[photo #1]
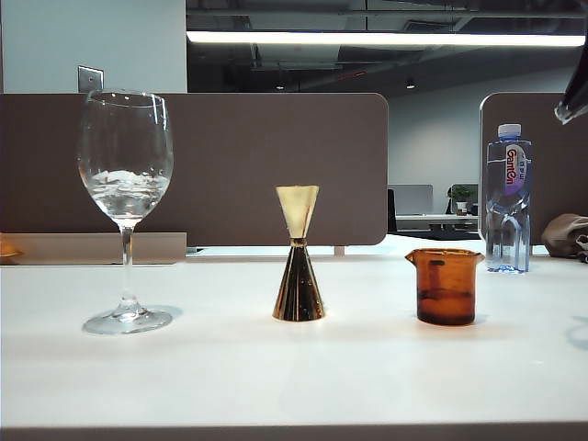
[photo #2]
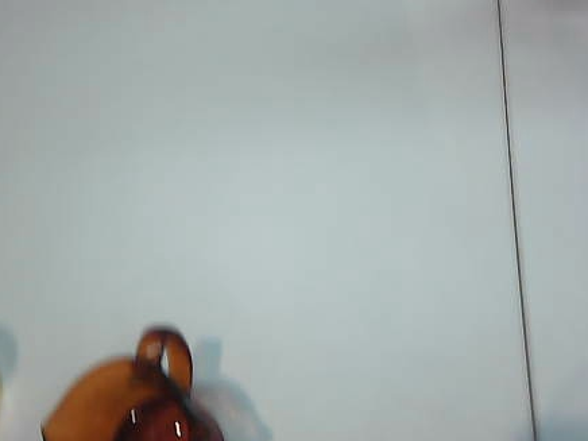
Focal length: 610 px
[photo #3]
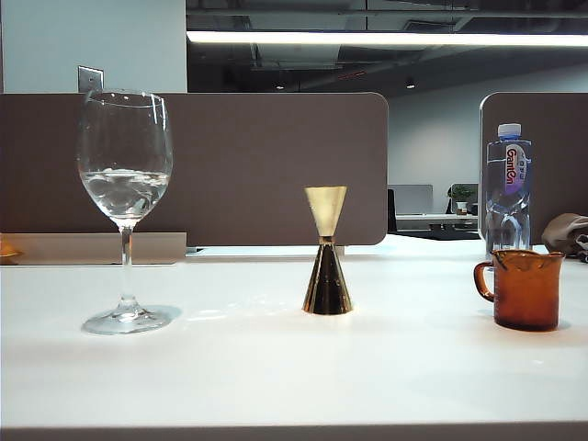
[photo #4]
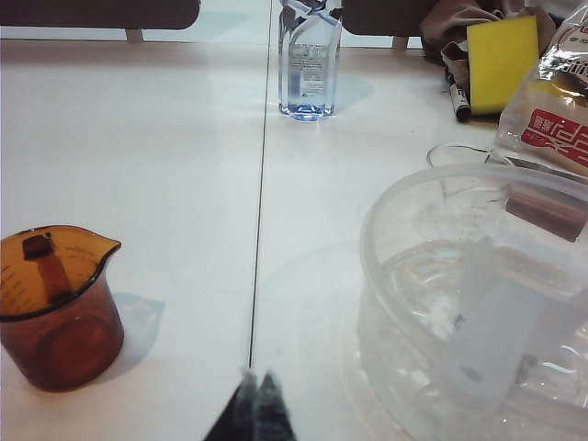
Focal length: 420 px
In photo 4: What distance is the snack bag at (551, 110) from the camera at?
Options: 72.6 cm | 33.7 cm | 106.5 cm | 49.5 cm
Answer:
33.7 cm
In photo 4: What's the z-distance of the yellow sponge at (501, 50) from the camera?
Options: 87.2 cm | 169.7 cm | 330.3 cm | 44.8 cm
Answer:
44.8 cm
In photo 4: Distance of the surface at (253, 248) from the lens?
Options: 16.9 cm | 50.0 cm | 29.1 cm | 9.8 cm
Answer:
29.1 cm
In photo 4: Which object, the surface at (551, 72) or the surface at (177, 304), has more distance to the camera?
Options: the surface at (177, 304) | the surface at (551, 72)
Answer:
the surface at (551, 72)
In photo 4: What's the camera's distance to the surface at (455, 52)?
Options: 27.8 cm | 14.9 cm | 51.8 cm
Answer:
51.8 cm
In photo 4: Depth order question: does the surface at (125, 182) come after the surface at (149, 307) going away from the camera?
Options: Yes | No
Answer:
Yes
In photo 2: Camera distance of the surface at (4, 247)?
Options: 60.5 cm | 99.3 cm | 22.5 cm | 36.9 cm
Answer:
36.9 cm
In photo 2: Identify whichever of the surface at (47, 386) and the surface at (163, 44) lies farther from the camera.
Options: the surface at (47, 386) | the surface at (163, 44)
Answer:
the surface at (163, 44)
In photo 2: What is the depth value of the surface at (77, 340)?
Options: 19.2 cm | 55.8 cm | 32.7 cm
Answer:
32.7 cm
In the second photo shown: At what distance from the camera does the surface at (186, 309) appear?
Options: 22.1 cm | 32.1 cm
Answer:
32.1 cm
